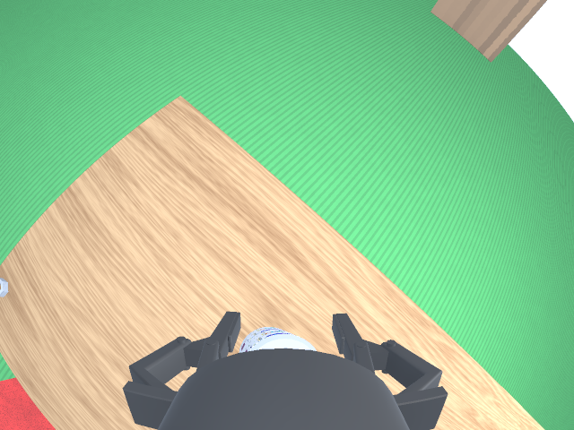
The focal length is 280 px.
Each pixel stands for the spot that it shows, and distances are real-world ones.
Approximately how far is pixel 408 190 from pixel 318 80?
0.701 m

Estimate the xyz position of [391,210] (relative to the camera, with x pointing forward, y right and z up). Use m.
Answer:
(1.133, 0.441, 0.017)

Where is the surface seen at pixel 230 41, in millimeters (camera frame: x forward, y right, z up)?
(1300, -303, 937)

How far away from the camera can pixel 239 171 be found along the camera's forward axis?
0.396 meters

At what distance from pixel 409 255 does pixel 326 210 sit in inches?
15.83

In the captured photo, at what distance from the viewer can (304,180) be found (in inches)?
43.21

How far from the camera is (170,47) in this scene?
1.220m

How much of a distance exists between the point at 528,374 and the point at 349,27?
2.449m

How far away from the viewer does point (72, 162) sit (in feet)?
3.046

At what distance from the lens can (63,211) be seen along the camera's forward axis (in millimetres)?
323

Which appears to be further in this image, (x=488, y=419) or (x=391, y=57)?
(x=391, y=57)

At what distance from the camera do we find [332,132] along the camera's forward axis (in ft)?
3.957

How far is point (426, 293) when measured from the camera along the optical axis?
1.042 meters

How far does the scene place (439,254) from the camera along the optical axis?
1113mm

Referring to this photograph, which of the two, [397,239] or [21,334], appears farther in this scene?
[397,239]

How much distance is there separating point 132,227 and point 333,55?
148.0 cm

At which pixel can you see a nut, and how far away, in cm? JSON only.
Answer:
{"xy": [4, 288], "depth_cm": 25.4}

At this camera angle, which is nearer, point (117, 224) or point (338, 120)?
point (117, 224)
